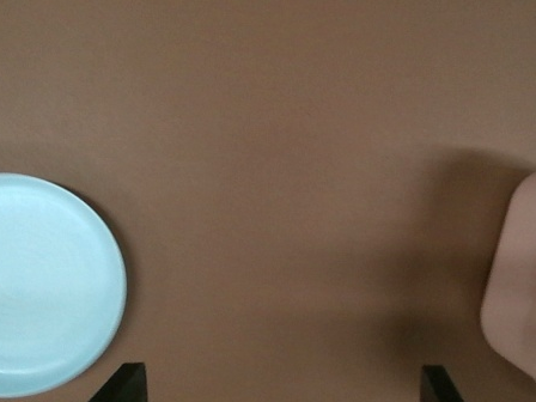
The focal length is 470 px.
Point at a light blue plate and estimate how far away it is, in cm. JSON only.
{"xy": [25, 269], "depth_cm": 39.7}
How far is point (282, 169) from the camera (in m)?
0.435
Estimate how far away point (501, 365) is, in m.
0.480
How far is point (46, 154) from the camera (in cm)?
40.1
